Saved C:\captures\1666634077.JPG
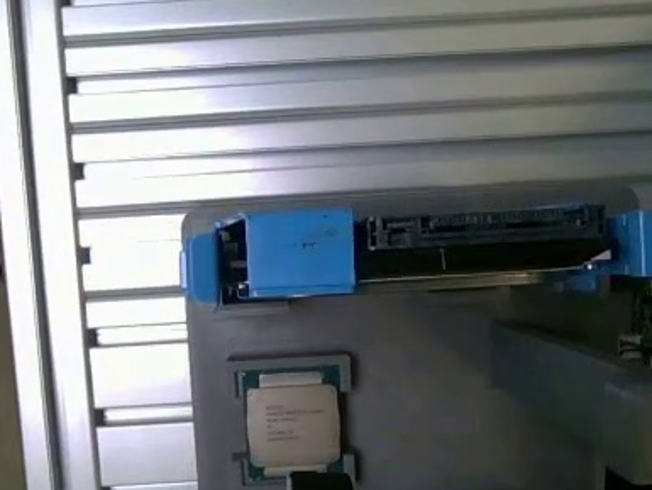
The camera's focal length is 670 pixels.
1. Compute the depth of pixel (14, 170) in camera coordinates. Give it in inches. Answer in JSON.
{"answer_in": 11.9}
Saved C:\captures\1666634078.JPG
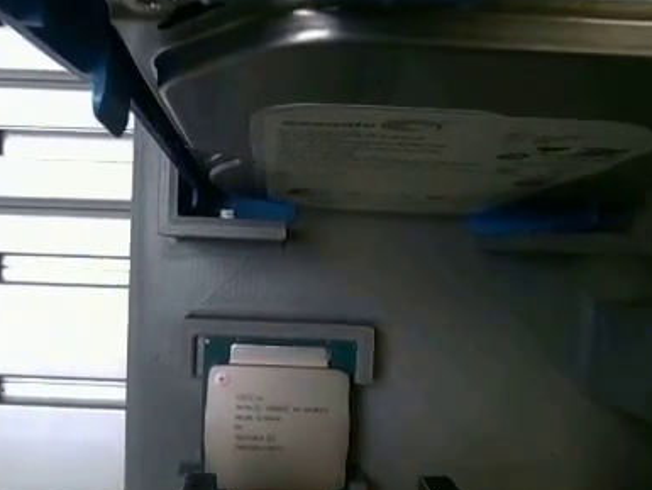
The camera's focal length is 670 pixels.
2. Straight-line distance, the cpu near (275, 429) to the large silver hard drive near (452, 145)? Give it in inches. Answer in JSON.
{"answer_in": 4.4}
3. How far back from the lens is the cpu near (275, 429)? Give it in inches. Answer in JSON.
{"answer_in": 7.4}
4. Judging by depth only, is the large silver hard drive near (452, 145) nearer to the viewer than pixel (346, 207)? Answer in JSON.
{"answer": true}
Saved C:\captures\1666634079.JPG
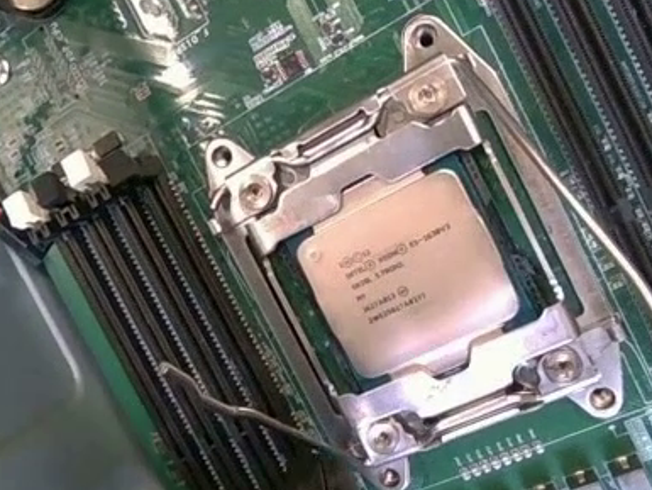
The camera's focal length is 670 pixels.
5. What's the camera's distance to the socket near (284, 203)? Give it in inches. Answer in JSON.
{"answer_in": 6.5}
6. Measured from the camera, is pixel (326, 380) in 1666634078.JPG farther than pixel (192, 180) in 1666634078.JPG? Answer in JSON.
{"answer": true}
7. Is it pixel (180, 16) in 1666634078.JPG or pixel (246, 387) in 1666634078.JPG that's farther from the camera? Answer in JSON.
{"answer": "pixel (246, 387) in 1666634078.JPG"}
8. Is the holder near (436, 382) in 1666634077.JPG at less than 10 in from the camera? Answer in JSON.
{"answer": false}
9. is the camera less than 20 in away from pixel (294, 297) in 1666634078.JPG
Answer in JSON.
{"answer": true}
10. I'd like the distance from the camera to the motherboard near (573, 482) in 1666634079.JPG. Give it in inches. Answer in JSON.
{"answer_in": 6.5}
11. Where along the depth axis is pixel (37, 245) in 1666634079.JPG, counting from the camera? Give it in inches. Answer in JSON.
{"answer_in": 7.0}
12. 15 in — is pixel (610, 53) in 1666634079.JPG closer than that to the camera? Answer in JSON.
{"answer": true}
